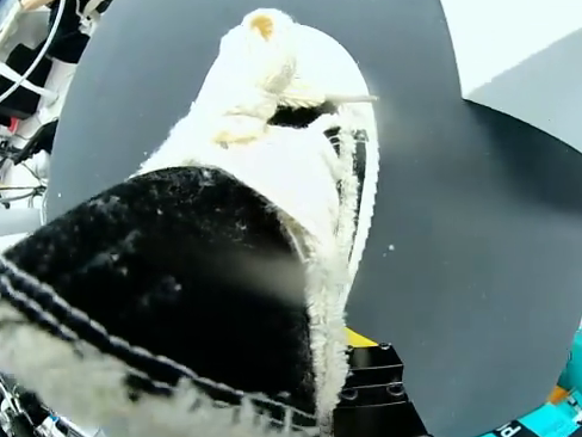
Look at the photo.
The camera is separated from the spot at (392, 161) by 15.1cm.
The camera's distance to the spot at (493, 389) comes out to 15.4cm.
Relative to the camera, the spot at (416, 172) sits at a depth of 15.1cm.
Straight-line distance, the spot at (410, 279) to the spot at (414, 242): 2.6cm.
